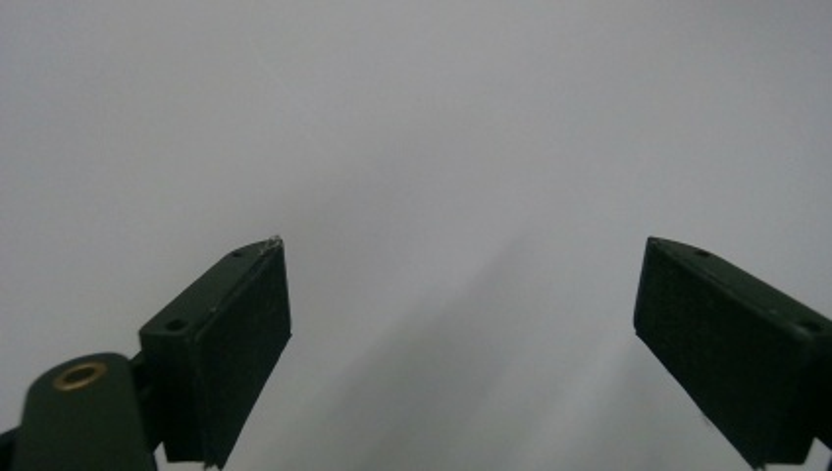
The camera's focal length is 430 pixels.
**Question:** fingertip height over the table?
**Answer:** 0.039 meters.

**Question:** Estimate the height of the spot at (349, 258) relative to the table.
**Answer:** 0.000 meters.

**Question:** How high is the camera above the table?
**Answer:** 0.141 meters.

